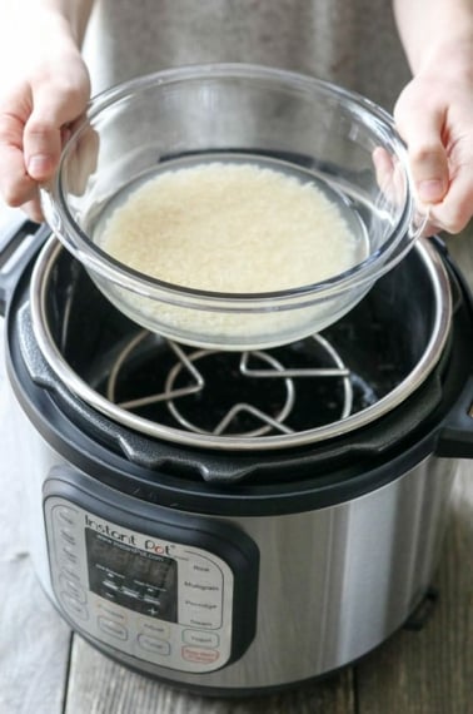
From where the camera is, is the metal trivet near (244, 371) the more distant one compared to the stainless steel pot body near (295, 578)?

Yes.

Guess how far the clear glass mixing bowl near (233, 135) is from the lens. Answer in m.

It's roughly 1.086 metres from the lens.

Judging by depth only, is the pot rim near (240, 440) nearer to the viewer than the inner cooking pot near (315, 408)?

Yes.

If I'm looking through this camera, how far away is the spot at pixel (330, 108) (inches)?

It's roughly 41.0 inches from the lens.

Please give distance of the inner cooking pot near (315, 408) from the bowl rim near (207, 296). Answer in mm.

approx 217 millimetres

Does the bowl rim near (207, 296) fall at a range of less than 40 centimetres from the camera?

No.

